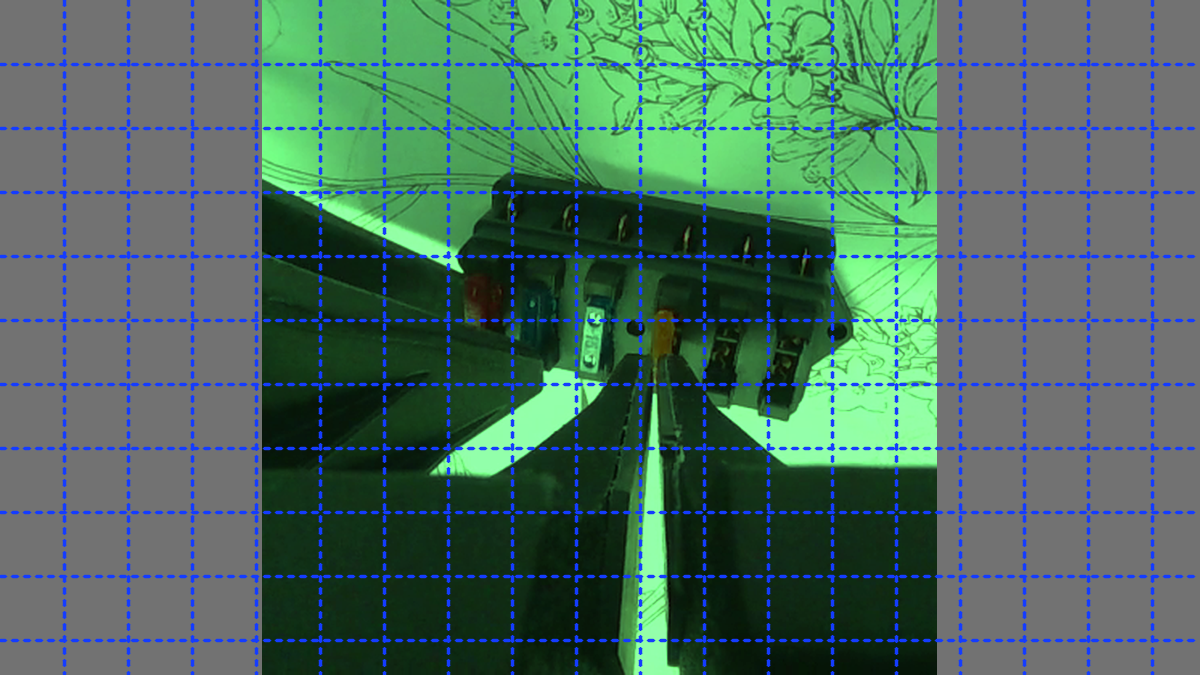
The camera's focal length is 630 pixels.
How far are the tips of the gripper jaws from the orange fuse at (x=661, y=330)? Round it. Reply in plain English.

The straight-line distance between the gripper tips and the orange fuse at (x=661, y=330) is 0.01 m.

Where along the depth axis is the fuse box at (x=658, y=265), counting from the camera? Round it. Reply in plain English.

From the viewpoint of this photo, the fuse box at (x=658, y=265) is 0.16 m away.

